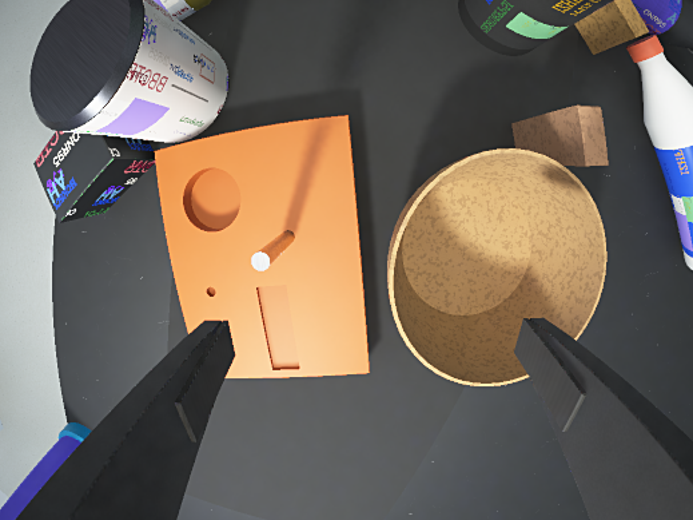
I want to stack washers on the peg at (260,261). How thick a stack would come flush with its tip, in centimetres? about 6.1 centimeters
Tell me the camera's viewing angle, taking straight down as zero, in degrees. about 14°
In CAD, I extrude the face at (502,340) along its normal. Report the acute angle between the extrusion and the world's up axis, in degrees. about 78°
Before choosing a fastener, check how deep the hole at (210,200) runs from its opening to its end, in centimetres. about 1.2 centimeters
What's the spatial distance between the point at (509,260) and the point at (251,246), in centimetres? about 17.1 centimeters
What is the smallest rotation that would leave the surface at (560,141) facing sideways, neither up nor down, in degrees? about 0°
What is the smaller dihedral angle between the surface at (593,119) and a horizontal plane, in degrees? about 0°
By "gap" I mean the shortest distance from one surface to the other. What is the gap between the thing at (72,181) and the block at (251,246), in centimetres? about 1.1 centimeters
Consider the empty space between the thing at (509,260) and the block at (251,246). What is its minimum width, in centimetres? about 1.8 centimeters
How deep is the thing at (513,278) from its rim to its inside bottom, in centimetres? about 6.6 centimeters
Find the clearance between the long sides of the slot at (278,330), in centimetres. about 2.0 centimeters
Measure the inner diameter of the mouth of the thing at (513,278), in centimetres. about 12.0 centimeters
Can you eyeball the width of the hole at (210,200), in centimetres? about 4.0 centimeters
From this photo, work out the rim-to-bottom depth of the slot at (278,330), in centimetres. about 0.4 centimeters
